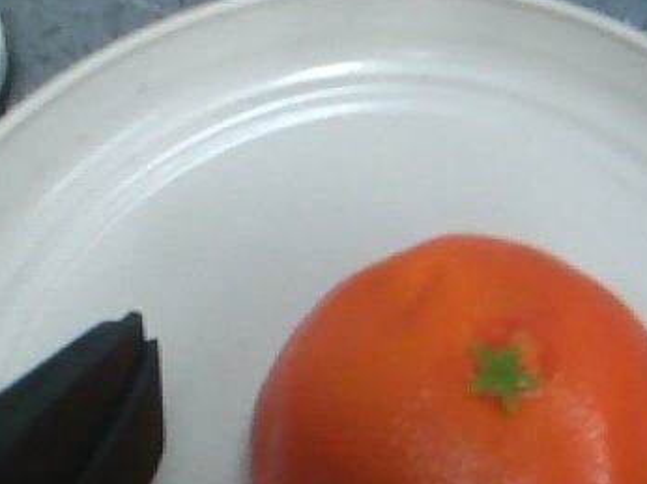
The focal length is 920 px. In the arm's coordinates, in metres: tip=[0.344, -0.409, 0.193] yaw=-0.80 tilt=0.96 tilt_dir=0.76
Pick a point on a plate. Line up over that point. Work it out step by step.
Plate: pixel (285, 135)
Going straight down, the gripper lands at: (426, 446)
Gap right in the image ~ -0.030 m
Gap up in the image ~ 0.081 m
Image right, in the arm's axes = (cos(yaw), sin(yaw)) = (cos(-0.80), sin(-0.80)) = (0.697, -0.717)
Image up, in the arm's axes = (-sin(yaw), cos(yaw)) = (0.717, 0.697)
Move = gap right * image right + gap up * image up = -0.030 * (0.697, -0.717) + 0.081 * (0.717, 0.697) = (0.037, 0.078) m
New position = tip + move = (0.344, -0.409) + (0.037, 0.078) = (0.381, -0.331) m
Distance to move = sqrt(0.037**2 + 0.078**2) = 0.086 m
Already lined up (within 0.02 m)? 0.086 >= 0.02, so no
